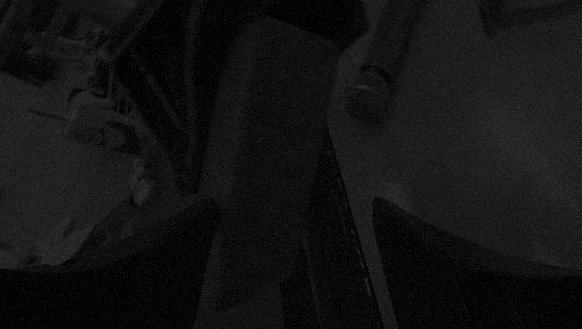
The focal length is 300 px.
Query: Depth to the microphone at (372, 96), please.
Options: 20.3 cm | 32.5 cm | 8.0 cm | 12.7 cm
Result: 32.5 cm
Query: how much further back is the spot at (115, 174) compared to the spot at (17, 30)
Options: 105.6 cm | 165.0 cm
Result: 165.0 cm
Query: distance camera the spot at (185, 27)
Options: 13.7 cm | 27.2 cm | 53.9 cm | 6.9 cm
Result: 13.7 cm
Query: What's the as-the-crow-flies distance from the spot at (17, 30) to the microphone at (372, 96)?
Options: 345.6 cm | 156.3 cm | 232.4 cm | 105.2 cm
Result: 105.2 cm
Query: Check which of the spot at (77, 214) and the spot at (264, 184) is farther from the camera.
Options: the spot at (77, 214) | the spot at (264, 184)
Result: the spot at (77, 214)
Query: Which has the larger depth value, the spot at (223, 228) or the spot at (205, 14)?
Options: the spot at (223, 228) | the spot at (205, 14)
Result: the spot at (223, 228)
